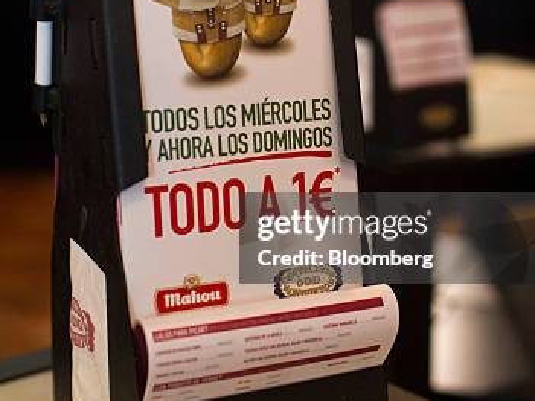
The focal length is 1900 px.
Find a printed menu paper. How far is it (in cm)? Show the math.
Location: (264, 345)
Opposite edges: (148, 369), (395, 320)
Size in pixels = √((395 − 148)² + (369 − 320)²) = 252 px
True size ≈ 11.2 cm
Distance from the camera = focal length × true size / size in pixels = 1900 × 11.2 / 252 = 84.4 cm
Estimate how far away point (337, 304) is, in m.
0.858
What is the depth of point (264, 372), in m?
0.846
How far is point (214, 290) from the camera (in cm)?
85.0
